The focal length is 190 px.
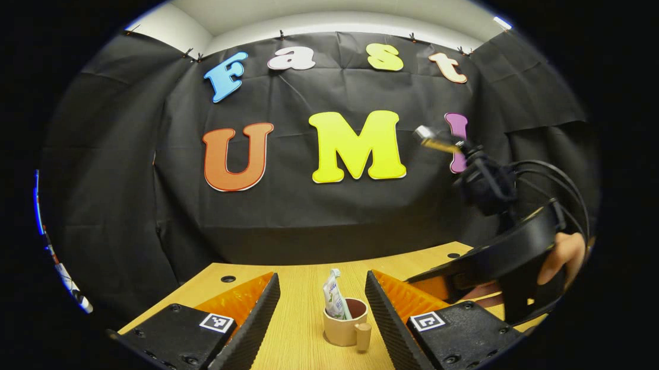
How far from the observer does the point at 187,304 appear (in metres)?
0.284

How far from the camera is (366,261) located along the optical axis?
0.638 meters

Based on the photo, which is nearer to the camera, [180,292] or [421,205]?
[180,292]

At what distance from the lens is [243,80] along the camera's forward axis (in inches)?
26.58

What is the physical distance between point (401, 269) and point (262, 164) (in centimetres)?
63.2

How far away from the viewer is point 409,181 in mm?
671

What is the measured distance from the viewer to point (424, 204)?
673 mm

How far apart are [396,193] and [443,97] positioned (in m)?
0.608

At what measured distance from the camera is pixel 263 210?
0.627m

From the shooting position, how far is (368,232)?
25.81 inches

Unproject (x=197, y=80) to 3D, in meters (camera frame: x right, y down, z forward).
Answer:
(-0.635, -0.606, 0.626)

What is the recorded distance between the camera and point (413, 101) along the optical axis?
0.705 meters

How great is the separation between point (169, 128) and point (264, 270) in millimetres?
769

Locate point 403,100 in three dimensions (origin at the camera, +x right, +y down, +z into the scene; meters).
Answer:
(0.319, -0.420, 0.706)

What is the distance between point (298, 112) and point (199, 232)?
651 millimetres

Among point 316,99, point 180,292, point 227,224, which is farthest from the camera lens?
point 316,99

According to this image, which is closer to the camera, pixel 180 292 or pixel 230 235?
pixel 180 292
